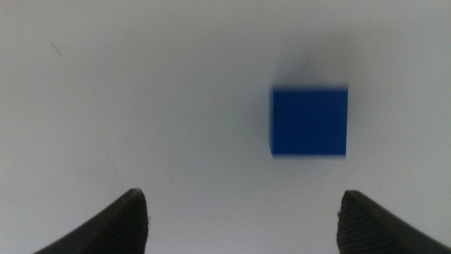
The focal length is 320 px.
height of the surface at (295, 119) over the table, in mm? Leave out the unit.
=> 53
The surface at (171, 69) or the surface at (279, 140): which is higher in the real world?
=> surface at (279, 140)
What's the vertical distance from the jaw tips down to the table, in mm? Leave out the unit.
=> 156
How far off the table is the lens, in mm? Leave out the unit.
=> 268
